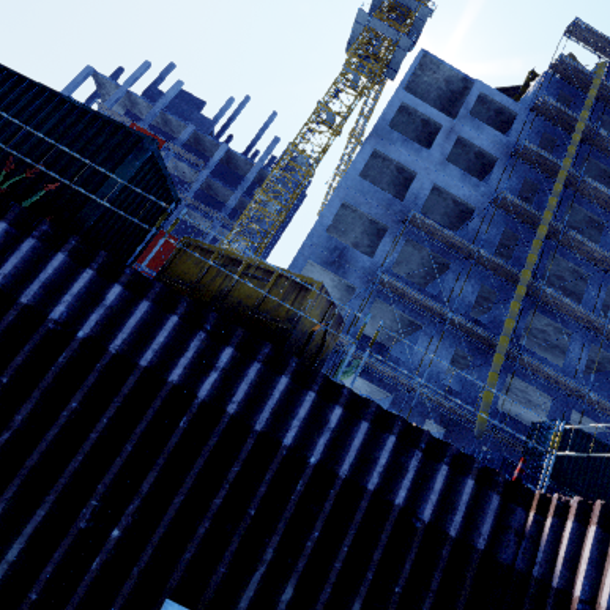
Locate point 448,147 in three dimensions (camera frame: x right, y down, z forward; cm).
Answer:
(870, -953, 2880)

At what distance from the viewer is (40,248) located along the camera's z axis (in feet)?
27.6

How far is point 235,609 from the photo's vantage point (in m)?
7.54

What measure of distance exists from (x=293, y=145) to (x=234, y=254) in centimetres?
3140

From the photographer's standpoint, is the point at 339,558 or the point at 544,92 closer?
the point at 339,558

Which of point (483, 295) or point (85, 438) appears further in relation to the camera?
point (483, 295)

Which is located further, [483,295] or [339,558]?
[483,295]

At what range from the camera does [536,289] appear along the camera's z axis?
26032mm

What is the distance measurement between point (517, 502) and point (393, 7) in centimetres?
5158

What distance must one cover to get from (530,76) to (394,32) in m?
15.4

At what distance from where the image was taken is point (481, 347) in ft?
85.2

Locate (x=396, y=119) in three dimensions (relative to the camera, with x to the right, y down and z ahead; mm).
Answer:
(6053, -12217, 31498)

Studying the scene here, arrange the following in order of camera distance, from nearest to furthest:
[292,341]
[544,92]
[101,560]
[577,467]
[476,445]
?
1. [101,560]
2. [292,341]
3. [577,467]
4. [476,445]
5. [544,92]

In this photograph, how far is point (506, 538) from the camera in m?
8.26

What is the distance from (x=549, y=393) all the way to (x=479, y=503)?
66.3ft

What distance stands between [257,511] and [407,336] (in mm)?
23250

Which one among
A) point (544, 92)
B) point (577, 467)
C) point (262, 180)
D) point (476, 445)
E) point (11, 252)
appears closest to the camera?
point (11, 252)

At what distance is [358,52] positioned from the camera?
44648mm

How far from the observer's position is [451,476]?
27.8 ft

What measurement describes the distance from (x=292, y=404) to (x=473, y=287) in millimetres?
20818

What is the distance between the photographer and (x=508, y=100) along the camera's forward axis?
30419 mm

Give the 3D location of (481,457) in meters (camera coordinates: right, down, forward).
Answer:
(7.08, 5.99, 19.97)

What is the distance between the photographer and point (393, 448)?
8362 millimetres
